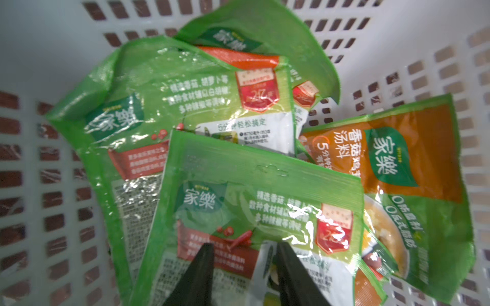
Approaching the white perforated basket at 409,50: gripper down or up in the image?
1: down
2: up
2
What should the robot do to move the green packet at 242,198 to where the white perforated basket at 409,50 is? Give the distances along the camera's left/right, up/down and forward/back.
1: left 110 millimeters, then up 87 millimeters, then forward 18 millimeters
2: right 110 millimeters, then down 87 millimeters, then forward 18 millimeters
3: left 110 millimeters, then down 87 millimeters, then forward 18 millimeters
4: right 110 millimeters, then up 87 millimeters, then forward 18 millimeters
4
